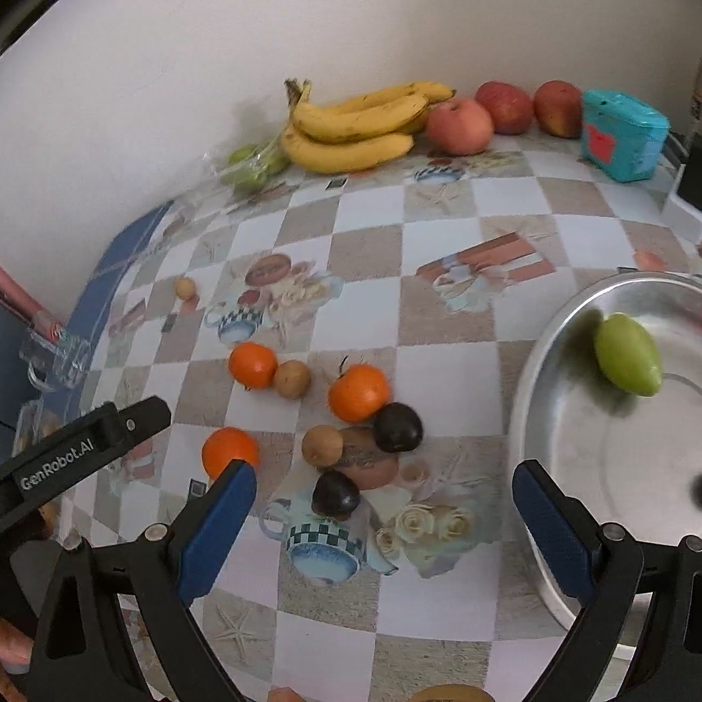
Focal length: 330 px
Report the depth value at the dark fruit at (336, 493). Use inches.
It's 6.8 inches away.
Could you tell me whether the dark fruit at (336, 493) would fit into a gap 2 inches wide? Yes or no?
yes
Work out whether the table at (438, 260) or the steel bowl at (546, 357) is the more distant one.
The farther one is the table.
